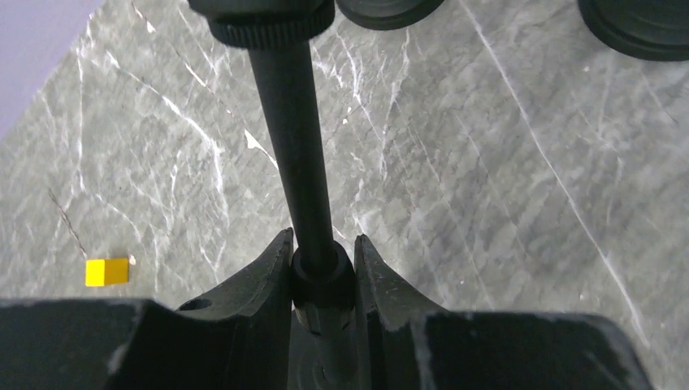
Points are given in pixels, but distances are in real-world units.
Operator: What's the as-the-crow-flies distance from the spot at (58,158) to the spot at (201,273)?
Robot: The distance is about 24.8cm.
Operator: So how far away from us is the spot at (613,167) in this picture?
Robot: 23.2cm or so.
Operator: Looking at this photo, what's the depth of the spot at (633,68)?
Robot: Around 23.5cm.
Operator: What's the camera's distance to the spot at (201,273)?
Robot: Depth: 32.7cm.
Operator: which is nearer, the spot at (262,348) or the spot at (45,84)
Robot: The spot at (262,348) is nearer the lens.
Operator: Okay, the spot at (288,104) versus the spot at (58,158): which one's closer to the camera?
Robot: The spot at (288,104) is closer to the camera.
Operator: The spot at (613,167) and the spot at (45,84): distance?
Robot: My estimate is 59.8cm.
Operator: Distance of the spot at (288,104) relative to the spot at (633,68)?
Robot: About 27.0cm apart.
